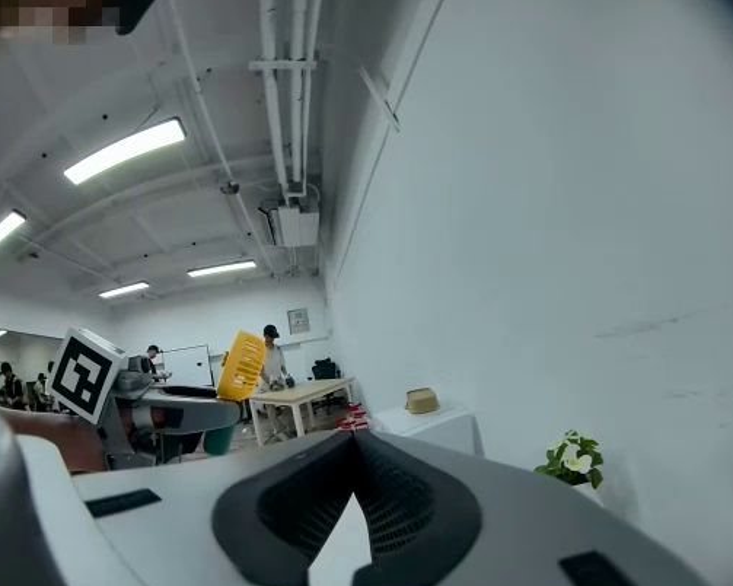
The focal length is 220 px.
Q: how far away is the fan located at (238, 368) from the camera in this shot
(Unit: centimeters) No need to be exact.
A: It's about 19 cm away.
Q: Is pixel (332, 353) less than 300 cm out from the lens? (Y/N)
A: N
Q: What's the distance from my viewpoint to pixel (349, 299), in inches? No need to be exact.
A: I'd estimate 107 in.
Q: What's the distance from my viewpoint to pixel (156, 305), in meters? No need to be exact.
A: Pixel (156, 305) sits about 4.00 m away.
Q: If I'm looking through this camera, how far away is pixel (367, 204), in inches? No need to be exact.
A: The camera is 62 in from pixel (367, 204).
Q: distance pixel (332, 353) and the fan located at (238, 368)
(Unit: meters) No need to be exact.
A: Estimated: 5.27 m.
